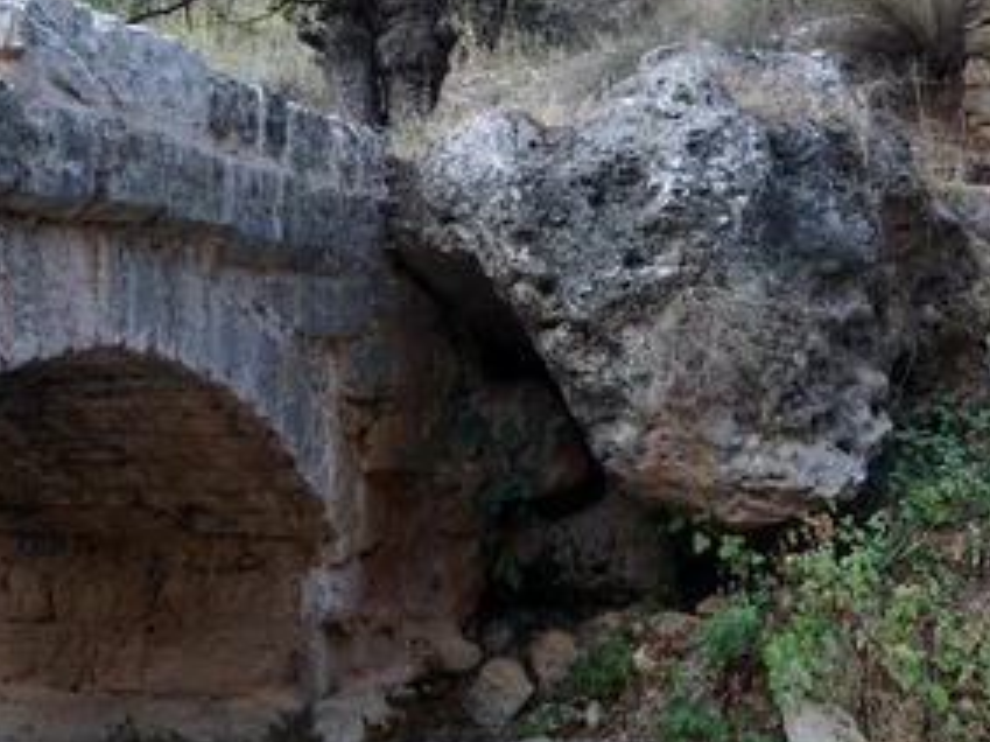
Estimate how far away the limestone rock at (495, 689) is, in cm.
600.8
